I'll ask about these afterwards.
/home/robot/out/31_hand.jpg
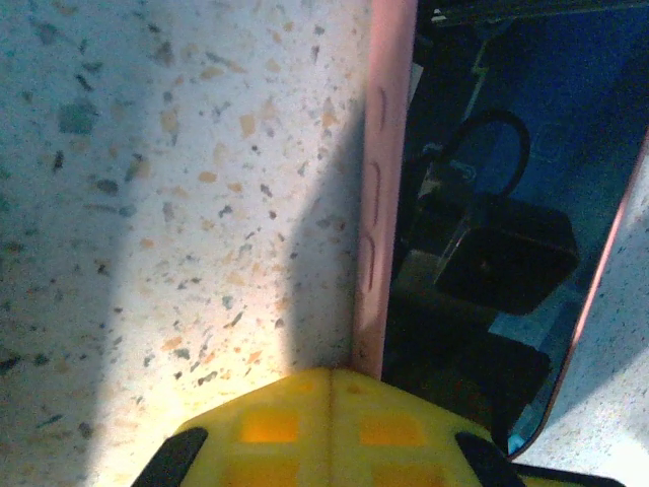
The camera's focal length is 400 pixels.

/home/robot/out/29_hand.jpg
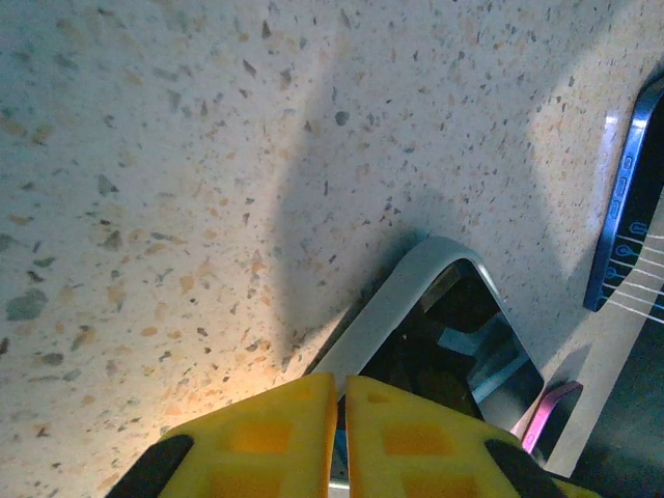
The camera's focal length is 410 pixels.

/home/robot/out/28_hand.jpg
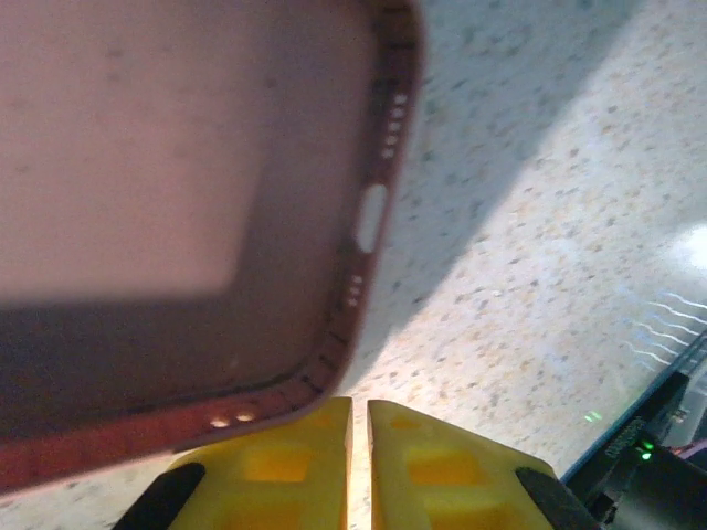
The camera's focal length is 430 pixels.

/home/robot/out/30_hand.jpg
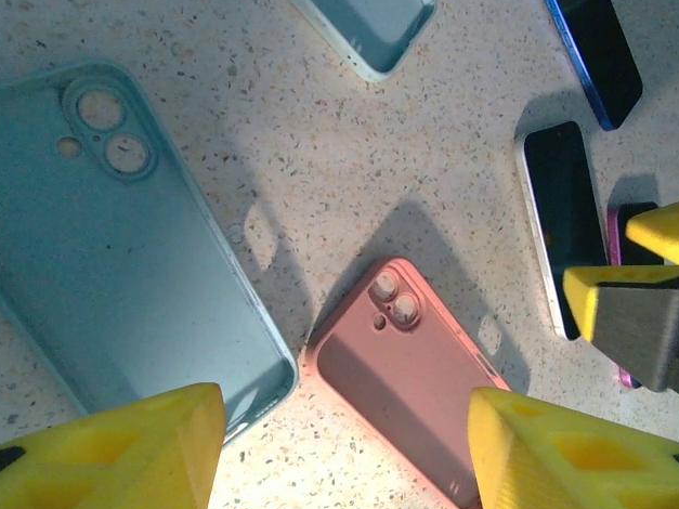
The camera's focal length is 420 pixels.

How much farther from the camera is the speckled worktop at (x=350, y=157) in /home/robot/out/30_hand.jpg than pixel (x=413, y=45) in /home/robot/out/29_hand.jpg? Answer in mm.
124 millimeters.

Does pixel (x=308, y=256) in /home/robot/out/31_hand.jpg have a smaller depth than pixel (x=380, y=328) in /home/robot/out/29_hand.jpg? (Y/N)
Y.

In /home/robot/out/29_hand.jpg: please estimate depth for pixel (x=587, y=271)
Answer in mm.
248 millimeters.

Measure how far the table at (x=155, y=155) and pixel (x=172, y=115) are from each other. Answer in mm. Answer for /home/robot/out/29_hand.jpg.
7 millimeters.

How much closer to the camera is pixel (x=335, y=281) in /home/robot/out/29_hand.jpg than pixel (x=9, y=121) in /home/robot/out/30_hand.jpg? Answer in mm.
42 millimeters.

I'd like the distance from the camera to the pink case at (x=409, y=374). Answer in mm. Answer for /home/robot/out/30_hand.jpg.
222 millimeters.

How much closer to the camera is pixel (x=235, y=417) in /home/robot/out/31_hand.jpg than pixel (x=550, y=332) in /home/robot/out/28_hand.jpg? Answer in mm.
91 millimeters.

